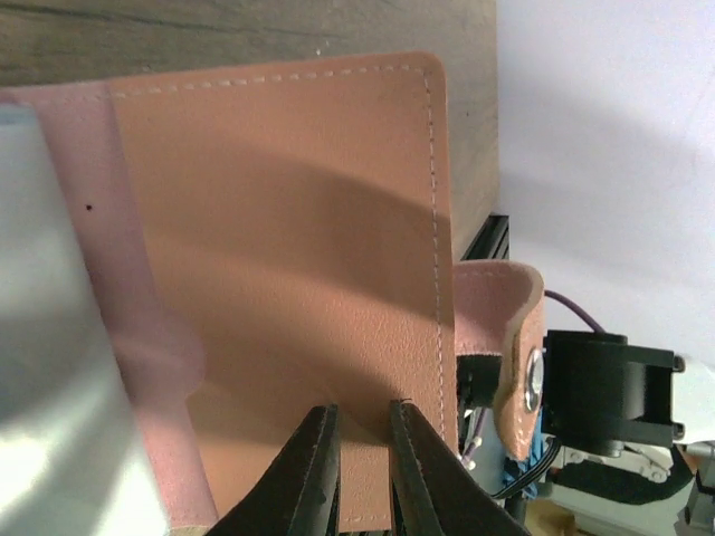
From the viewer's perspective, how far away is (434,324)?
8.9cm

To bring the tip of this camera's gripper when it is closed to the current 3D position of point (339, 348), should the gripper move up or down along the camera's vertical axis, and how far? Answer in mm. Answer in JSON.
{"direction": "up", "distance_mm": 19}

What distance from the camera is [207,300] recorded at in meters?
0.09

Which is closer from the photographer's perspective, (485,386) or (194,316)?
(194,316)

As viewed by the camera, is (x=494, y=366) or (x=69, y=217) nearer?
(x=69, y=217)

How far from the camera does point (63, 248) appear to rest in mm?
81

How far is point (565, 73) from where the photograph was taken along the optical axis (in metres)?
0.53

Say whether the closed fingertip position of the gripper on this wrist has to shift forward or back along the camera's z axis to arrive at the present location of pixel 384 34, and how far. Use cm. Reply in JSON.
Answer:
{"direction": "forward", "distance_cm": 13.0}

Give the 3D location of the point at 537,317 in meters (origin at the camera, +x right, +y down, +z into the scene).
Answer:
(0.044, 0.011, 0.109)

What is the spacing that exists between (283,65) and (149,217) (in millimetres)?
38

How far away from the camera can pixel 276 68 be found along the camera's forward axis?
7.6 centimetres

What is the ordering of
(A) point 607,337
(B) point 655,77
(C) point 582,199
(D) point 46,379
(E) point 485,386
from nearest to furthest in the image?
1. (D) point 46,379
2. (A) point 607,337
3. (E) point 485,386
4. (B) point 655,77
5. (C) point 582,199

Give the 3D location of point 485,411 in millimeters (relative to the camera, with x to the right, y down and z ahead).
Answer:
(133, 150, 470)

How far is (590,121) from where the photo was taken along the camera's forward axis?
21.32 inches

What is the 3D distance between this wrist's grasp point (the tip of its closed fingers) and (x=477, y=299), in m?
0.05

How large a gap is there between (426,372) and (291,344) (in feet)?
0.10

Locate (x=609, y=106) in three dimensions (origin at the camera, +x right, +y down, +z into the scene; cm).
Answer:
(30.1, -20.1, 52.7)

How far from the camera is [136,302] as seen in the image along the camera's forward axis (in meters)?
0.09

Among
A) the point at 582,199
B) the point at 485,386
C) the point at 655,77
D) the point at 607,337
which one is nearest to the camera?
the point at 607,337

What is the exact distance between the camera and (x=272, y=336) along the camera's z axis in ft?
0.30

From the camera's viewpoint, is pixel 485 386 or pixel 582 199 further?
pixel 582 199

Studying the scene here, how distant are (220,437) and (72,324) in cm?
3.9

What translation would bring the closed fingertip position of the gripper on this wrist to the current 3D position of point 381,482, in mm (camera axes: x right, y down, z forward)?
(4, 13, 4)

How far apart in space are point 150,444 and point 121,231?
50 mm

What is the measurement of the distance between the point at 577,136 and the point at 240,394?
0.58 meters

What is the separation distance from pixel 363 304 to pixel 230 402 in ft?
0.12

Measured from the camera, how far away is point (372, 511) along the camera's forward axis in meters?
0.10
